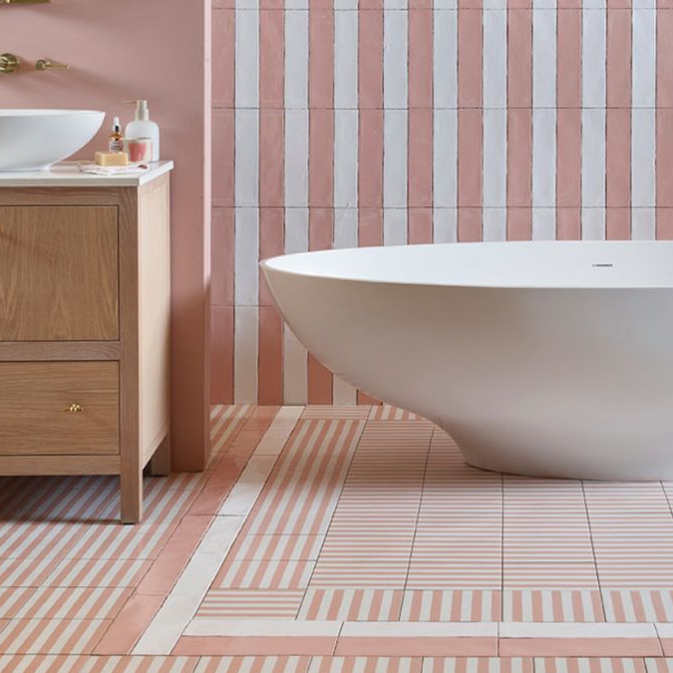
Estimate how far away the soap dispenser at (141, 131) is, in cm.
347.5
